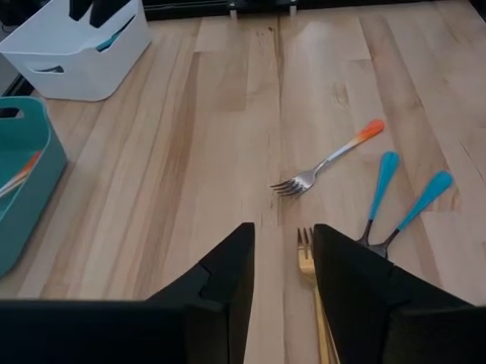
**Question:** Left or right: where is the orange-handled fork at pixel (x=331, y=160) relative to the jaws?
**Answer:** Right.

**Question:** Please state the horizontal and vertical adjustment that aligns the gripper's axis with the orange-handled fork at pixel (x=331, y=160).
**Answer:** 7.2 cm right, 4.6 cm down.

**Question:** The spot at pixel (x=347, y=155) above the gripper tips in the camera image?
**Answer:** Yes.

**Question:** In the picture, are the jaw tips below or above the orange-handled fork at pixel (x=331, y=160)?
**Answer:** Below.

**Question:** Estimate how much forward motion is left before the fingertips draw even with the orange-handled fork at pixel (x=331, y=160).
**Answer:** 26.7 cm.

